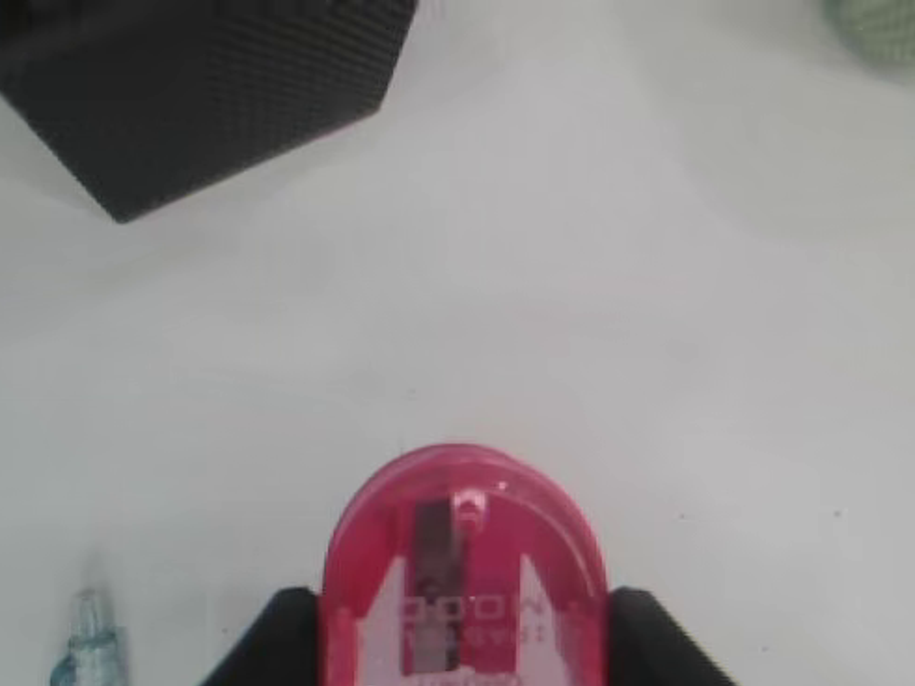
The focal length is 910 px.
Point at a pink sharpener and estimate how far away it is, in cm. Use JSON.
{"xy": [464, 625], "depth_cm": 11.7}
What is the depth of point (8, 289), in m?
0.215
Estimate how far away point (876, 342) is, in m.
0.261
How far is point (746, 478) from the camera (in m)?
0.255
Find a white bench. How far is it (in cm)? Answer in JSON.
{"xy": [688, 336], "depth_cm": 25.0}
